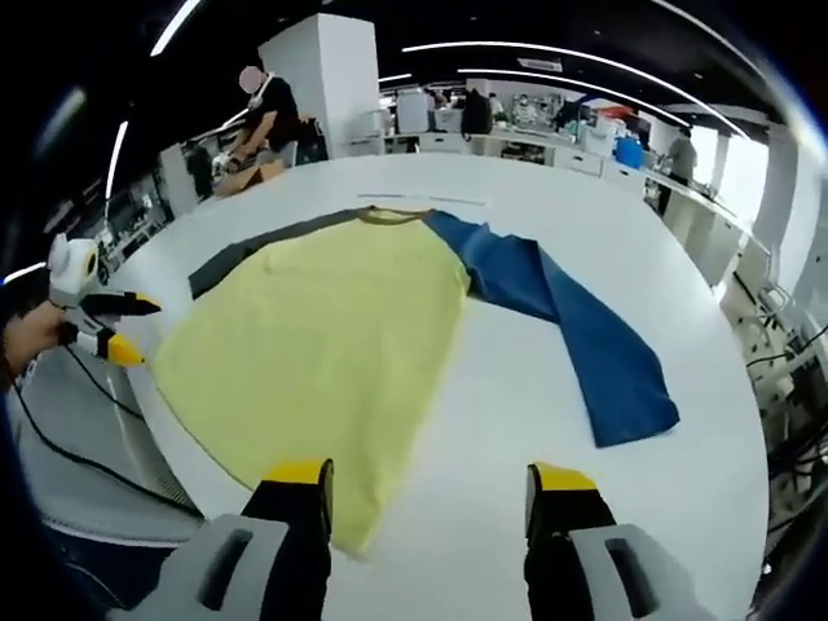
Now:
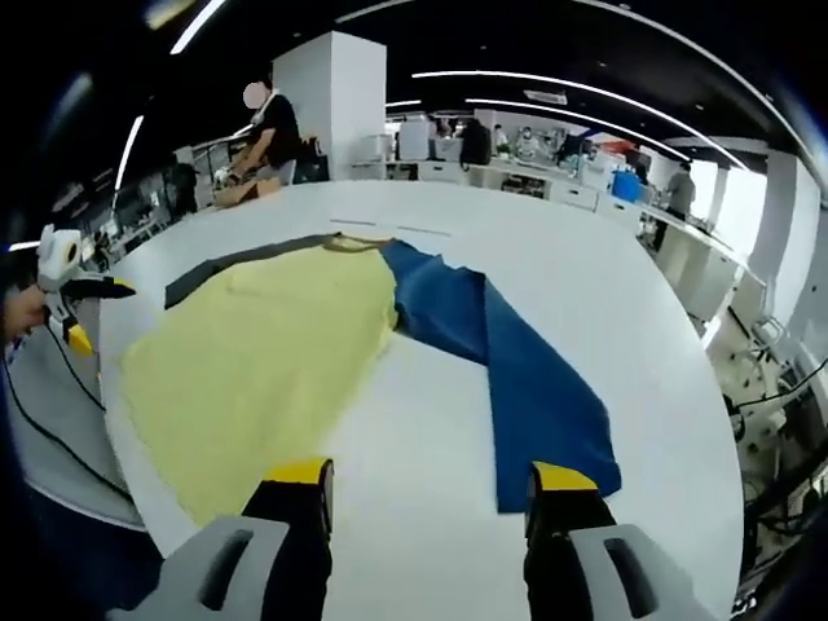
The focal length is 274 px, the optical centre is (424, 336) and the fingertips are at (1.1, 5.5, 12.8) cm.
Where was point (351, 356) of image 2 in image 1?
[435, 322]
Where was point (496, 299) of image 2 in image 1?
[550, 263]
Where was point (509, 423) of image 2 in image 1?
[589, 373]
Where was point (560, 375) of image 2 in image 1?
[619, 329]
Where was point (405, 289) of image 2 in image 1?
[466, 256]
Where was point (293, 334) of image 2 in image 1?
[363, 306]
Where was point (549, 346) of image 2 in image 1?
[602, 303]
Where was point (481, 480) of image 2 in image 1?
[581, 425]
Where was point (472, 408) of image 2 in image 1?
[558, 362]
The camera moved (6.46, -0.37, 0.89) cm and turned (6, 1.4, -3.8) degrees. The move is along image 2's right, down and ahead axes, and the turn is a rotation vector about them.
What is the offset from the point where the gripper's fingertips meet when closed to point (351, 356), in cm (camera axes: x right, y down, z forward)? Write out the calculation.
In image 1: (435, 322)
Lens distortion: small
Corrected for the turn = (435, 322) rotated by (-6, -1.4, 3.8) degrees = (428, 351)
Parallax in x = 428 - 351 = 77 px
Pixels from centre = 428 - 424 = 4 px
Depth = (focal length * move right - pixels from centre * move ahead) / parallax = (274 * 6.46 - 4 * 0.89) / 77 = (1770.04 - 3.56) / 77 = 1766.48 / 77 = 22.9 cm
Right of the camera ≈ -6.3 cm
Down from the camera ≈ 1.7 cm
Offset = (right, down, depth) - fingertips = (-6.3, 1.7, 22.9) - (1.1, 5.5, 12.8) = (-7.4, -3.8, 10.1) cm
Would the fingertips close on that exact spot? no
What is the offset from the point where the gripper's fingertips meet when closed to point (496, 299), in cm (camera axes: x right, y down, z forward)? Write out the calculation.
In image 1: (550, 263)
Lens distortion: too large to triangulate
Estimated depth ≈ 28.2 cm
Right of the camera ≈ 7.6 cm
Down from the camera ≈ -3.9 cm
Offset = (right, down, depth) - fingertips = (7.6, -3.9, 28.2) - (1.1, 5.5, 12.8) = (6.5, -9.4, 15.4) cm
Would the fingertips close on that exact spot? no
